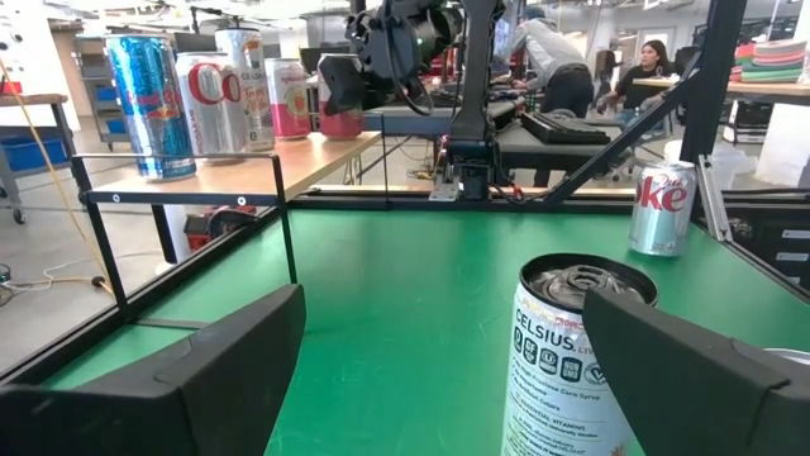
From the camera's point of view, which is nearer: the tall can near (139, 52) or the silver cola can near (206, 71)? The tall can
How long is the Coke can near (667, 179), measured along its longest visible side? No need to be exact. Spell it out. Twelve centimetres
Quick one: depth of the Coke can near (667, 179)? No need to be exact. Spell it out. Fifty-one centimetres
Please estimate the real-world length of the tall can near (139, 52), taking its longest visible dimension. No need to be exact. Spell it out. Thirteen centimetres
